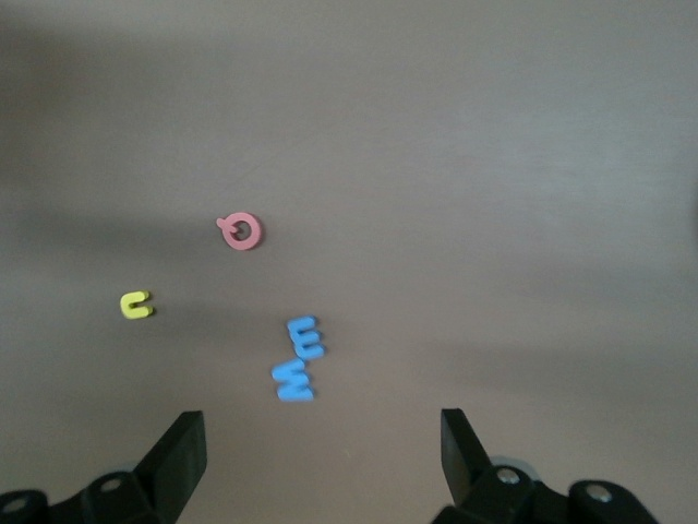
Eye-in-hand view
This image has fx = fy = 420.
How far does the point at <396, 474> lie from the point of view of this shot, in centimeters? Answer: 40.0 centimeters
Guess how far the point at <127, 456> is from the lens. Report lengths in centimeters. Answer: 41.2 centimeters
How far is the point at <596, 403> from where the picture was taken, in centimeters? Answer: 37.9 centimeters
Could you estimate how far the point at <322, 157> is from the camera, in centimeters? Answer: 35.9 centimeters
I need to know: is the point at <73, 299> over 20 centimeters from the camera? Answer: Yes
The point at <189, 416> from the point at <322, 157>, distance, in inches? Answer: 10.3 inches
